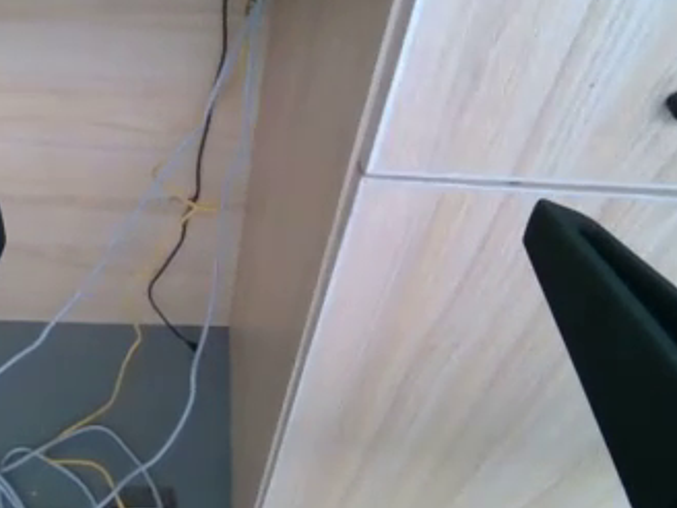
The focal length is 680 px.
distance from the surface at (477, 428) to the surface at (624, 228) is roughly 0.255 m
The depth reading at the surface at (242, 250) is 1.055 m.
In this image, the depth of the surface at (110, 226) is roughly 1.091 m.
